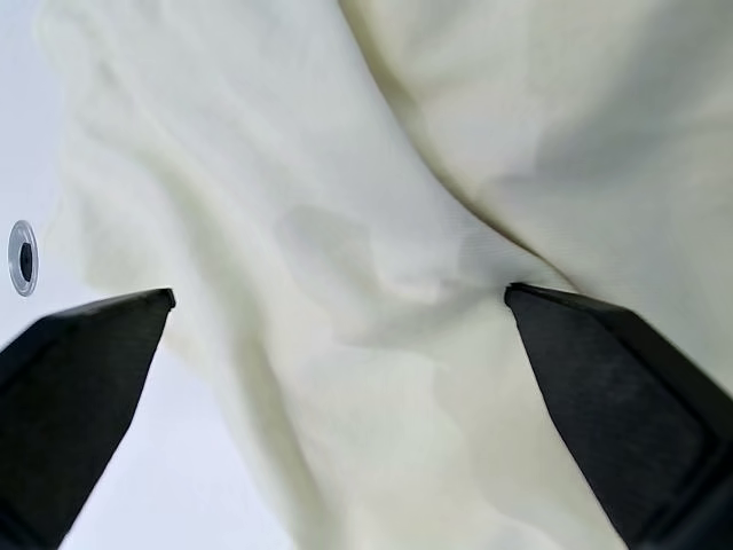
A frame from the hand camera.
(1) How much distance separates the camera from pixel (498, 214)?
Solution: approximately 0.087 metres
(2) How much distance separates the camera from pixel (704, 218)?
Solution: approximately 0.082 metres
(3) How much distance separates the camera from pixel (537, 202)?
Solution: approximately 0.096 metres
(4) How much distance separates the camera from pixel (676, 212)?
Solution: approximately 0.084 metres
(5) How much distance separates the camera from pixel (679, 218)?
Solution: approximately 0.084 metres
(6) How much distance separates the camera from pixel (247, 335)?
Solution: approximately 0.144 metres
